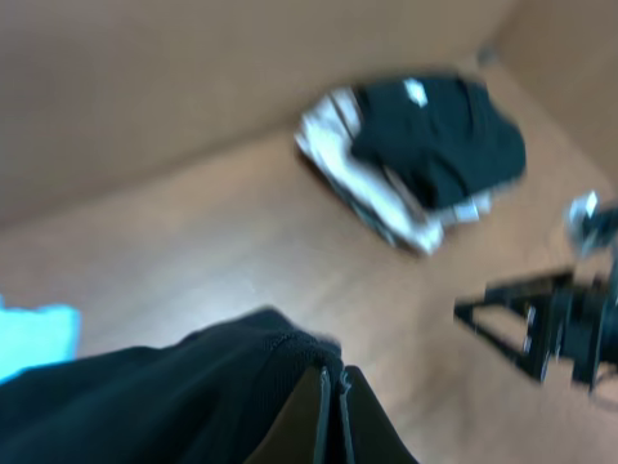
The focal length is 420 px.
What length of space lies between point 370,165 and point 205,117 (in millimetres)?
230

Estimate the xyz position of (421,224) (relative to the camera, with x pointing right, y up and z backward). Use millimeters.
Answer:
(162, 10, -590)

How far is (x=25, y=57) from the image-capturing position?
342 mm

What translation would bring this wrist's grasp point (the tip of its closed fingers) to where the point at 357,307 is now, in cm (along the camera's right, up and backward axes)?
(6.1, -6.9, -47.3)

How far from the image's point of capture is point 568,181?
790 millimetres

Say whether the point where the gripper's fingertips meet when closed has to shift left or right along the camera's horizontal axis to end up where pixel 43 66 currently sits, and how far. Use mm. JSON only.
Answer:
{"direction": "left", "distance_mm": 224}

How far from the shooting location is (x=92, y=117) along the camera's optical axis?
0.438 meters

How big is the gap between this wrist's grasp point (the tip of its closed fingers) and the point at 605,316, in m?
0.270

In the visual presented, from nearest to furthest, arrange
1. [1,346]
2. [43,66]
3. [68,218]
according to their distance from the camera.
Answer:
[43,66] → [1,346] → [68,218]

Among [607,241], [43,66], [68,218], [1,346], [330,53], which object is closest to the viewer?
[607,241]

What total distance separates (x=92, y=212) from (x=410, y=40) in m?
0.547

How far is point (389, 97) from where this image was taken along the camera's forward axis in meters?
0.593

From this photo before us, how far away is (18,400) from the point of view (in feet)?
0.998

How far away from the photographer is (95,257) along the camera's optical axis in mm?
521

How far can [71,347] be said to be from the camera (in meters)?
0.470

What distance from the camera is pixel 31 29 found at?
326mm

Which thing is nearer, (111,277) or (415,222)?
(111,277)

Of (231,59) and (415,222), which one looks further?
(415,222)

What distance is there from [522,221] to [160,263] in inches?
23.27

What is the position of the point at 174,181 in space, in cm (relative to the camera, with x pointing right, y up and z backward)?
(-18.5, 7.1, -59.3)

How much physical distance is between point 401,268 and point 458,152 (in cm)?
18.4

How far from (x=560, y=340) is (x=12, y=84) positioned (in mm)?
469

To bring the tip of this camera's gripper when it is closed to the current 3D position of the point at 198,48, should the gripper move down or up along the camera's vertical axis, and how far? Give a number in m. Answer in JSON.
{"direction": "up", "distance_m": 0.223}

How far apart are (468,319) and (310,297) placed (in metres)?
0.266

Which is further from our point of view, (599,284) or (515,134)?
(515,134)

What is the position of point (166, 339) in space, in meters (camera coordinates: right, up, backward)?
(-0.164, -0.125, -0.495)

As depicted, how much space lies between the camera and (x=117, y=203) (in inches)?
22.01
